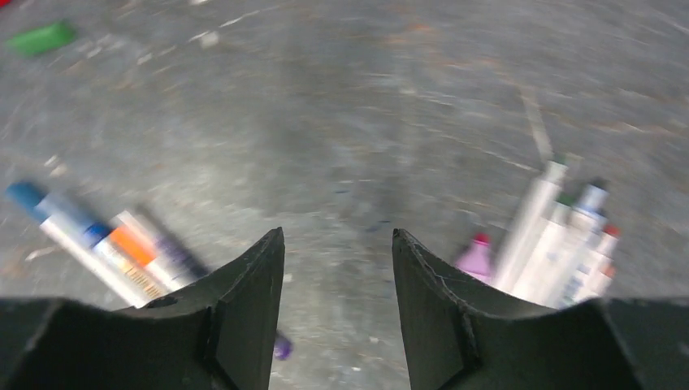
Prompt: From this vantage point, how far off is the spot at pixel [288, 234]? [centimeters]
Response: 22.9 cm

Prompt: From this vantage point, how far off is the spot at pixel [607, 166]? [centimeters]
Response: 22.7 cm

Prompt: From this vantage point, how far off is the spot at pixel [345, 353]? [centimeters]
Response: 23.8 cm

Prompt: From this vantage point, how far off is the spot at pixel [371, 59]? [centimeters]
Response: 21.9 cm

